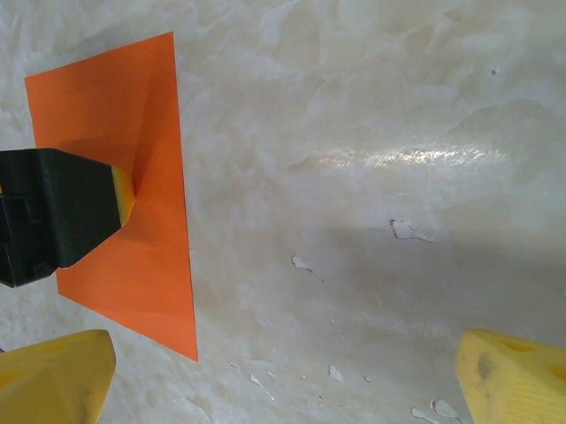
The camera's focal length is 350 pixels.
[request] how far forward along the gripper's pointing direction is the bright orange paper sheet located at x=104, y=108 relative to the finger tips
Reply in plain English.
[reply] Around 174 mm forward.
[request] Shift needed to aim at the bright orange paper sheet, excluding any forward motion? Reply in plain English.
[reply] Move the gripper 121 mm to the left and 36 mm up.
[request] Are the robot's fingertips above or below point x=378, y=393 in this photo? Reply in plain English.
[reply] In the photo, the robot's fingertips are above point x=378, y=393.
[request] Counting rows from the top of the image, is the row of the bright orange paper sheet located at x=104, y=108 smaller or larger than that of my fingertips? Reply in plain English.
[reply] The row number is smaller for the bright orange paper sheet located at x=104, y=108.
